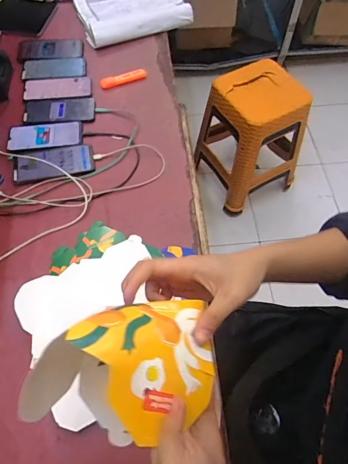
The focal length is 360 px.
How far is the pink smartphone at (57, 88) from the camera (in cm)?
91.0
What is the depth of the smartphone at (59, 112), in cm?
86.9
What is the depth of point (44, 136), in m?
0.814
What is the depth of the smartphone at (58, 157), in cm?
77.3
